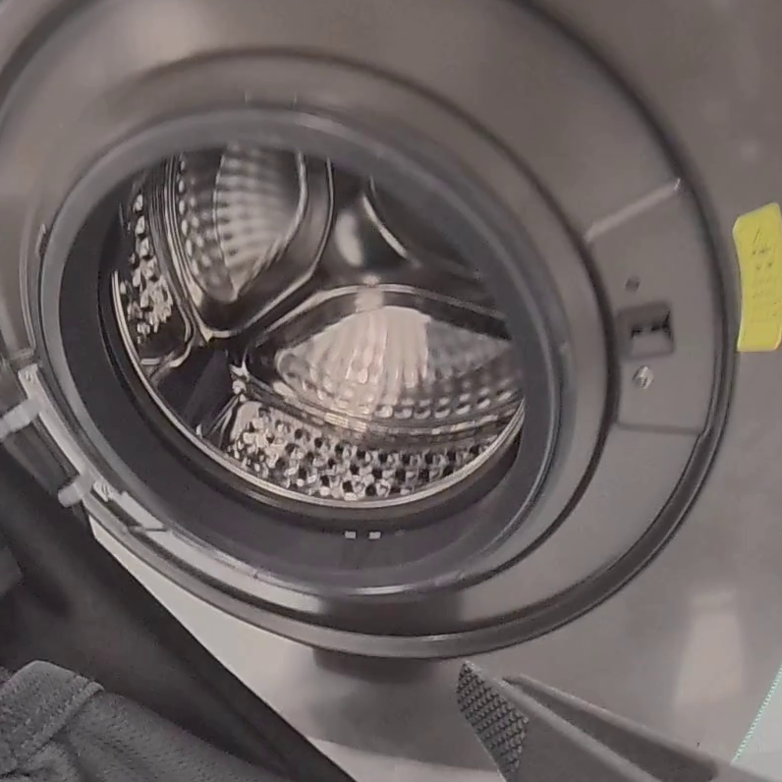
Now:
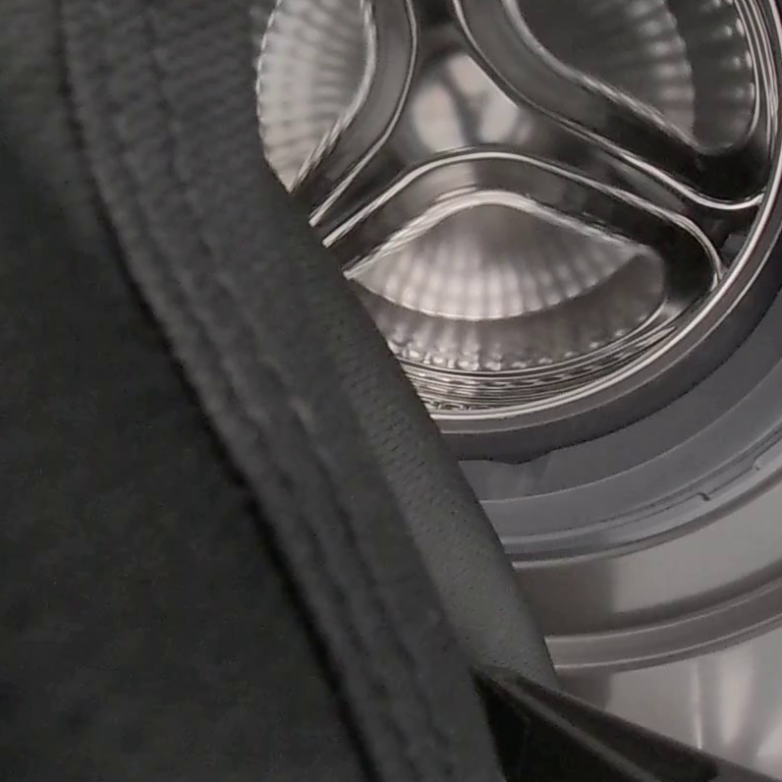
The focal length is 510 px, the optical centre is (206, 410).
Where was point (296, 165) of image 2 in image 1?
[246, 270]
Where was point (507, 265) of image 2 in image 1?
[405, 356]
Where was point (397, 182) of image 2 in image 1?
[322, 293]
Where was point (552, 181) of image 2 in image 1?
[439, 300]
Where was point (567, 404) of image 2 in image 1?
[394, 507]
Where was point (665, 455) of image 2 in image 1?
[416, 563]
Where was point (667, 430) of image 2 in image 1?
[428, 545]
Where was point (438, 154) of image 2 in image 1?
[353, 276]
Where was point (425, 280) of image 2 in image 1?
[344, 362]
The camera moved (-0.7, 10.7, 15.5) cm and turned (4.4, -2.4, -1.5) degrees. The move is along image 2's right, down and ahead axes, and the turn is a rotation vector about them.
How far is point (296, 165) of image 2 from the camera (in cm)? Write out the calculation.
Match in image 1: (246, 270)
Lens distortion: too large to triangulate
Depth ≈ 43.4 cm
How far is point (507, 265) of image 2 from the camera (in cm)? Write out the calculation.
Match in image 1: (405, 356)
Lens distortion: too large to triangulate
Depth ≈ 37.7 cm
